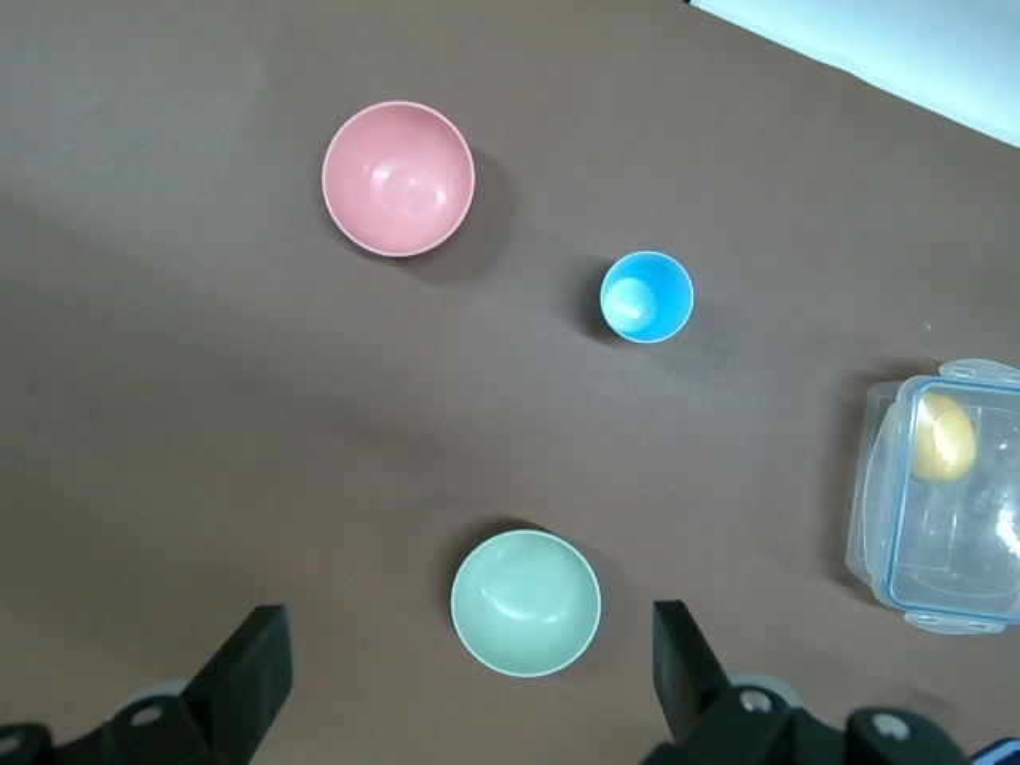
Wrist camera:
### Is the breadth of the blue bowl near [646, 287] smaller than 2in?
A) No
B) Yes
A) No

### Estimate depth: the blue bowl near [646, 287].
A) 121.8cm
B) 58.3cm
B) 58.3cm

